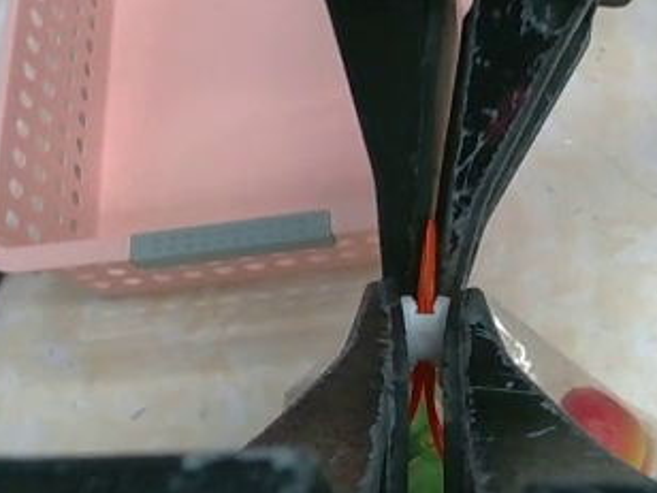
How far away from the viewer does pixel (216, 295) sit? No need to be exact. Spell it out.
forty-one centimetres
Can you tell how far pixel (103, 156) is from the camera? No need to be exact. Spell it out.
forty-five centimetres
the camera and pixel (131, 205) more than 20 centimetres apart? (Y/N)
Y
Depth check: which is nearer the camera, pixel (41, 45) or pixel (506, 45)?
pixel (506, 45)
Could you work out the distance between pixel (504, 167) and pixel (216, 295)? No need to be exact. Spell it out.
twenty-nine centimetres
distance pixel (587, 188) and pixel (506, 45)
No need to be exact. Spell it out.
twenty-nine centimetres
